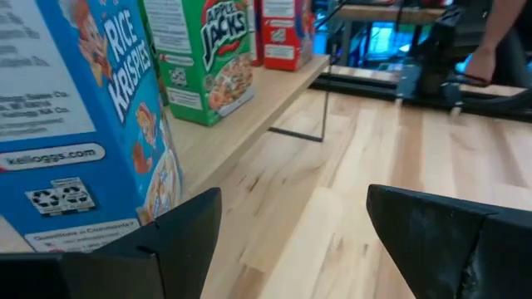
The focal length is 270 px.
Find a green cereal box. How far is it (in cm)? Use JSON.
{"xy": [198, 28], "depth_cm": 18.2}
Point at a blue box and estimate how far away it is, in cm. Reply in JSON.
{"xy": [91, 173], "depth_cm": 10.0}
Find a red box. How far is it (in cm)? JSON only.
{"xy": [288, 30], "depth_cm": 29.9}
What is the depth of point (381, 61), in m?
2.758
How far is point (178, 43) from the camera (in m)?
0.188
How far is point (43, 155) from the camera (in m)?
0.094
